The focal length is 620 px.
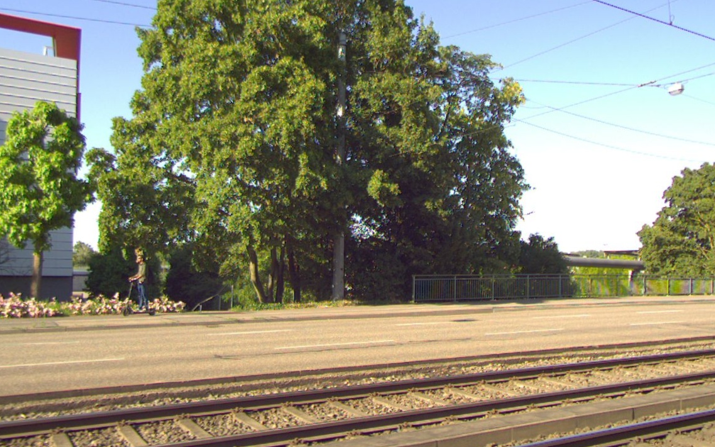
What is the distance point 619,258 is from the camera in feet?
218

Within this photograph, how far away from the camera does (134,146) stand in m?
24.5

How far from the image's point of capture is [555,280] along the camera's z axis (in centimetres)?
3302

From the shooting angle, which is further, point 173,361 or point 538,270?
point 538,270

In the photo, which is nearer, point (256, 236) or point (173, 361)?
point (173, 361)

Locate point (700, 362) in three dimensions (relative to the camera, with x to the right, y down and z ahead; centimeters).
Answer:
(613, 241, 1146)

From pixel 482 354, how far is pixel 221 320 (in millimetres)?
9536

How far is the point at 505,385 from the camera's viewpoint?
893 centimetres

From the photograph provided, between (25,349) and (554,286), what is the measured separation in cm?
2742

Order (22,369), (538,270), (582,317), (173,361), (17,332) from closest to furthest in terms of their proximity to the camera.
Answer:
(22,369), (173,361), (17,332), (582,317), (538,270)

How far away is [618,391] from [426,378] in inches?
99.1

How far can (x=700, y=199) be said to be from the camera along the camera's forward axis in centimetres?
5416

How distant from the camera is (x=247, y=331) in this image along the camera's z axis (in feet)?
47.4

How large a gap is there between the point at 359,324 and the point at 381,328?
4.43 ft

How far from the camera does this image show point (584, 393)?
8436 mm

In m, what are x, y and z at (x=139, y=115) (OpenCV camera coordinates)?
(-9.17, -4.33, 25.75)

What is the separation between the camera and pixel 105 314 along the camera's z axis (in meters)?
17.8

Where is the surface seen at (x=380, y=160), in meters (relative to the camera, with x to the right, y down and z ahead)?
(0.88, -2.40, 24.76)

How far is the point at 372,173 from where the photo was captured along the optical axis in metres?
22.9

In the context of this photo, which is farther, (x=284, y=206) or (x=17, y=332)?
(x=284, y=206)

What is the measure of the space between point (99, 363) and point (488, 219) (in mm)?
29495

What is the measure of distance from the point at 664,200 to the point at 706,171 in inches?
166

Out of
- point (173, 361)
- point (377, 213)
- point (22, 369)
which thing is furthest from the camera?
point (377, 213)
